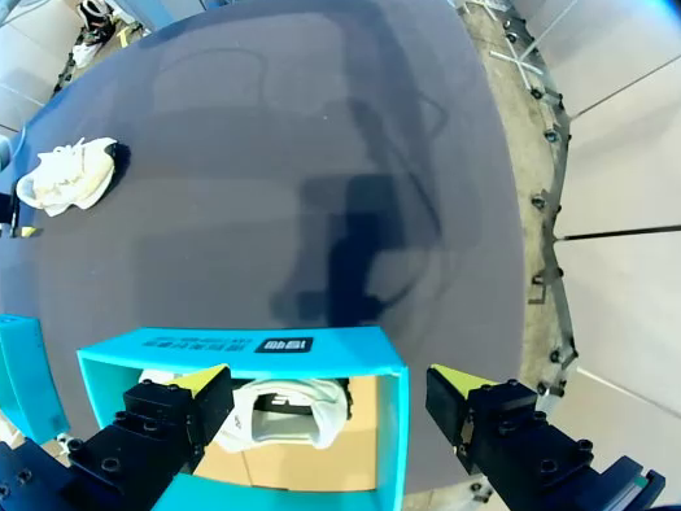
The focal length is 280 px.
From the viewpoint of this photo, the point at x=518, y=414 is 63 millimetres away.
Out of the point at x=471, y=158 and the point at x=193, y=367, closest to the camera is the point at x=193, y=367.
The point at x=218, y=340 sits 291 millimetres from the camera.
Measured from the camera, the point at x=375, y=44 is 358 millimetres away.
The point at x=209, y=209 is at a depth of 345 millimetres.
The distance from the camera to the point at x=136, y=244 is 342 millimetres.
